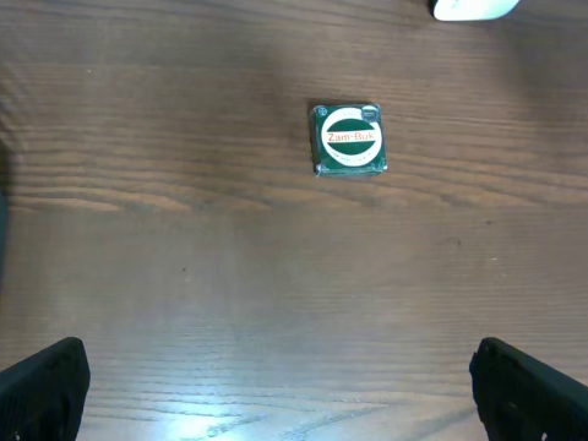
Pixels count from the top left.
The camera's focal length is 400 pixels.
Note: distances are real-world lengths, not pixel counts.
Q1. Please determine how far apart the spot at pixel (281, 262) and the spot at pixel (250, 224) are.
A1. 4.5 centimeters or so.

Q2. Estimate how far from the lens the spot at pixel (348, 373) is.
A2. The depth is 35.6 centimeters.

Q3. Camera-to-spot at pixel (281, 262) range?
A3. The depth is 36.3 centimeters.

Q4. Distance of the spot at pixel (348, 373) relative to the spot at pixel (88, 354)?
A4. Just about 22.5 centimeters.

